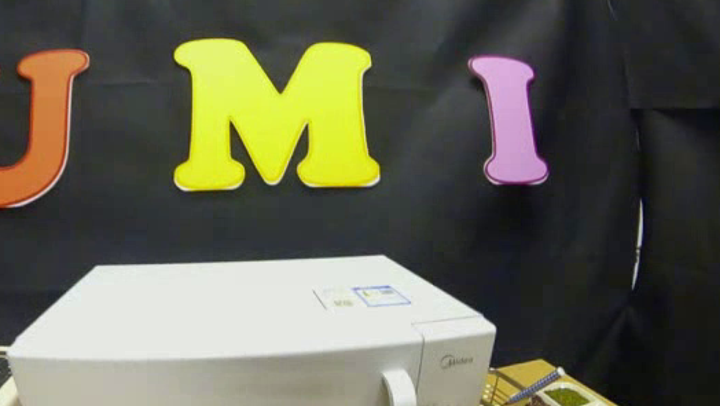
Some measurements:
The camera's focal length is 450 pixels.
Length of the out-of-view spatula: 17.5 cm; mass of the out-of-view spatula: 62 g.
Need the closer of the spot at (259, 383) and the spot at (492, 253) to the camera.
the spot at (259, 383)
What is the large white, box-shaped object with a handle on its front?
A microwave oven.
From the camera, how far is the spot at (595, 325)?
around 0.896 m
Quick one: depth of the microwave at (238, 391)?
around 0.275 m
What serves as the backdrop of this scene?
The backdrop is a dark, black covering that resembles fabric or sheeting.
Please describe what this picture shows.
The picture shows a white microwave in front of a black backdrop on which large orange, yellow and purple letters are displayed, with part of a wire rack and a container of green material at the lower right.
What's the range from the camera to the spot at (85, 344)?
around 0.249 m
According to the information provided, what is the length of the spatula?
The length of the spatula is given as 17.5 cm.
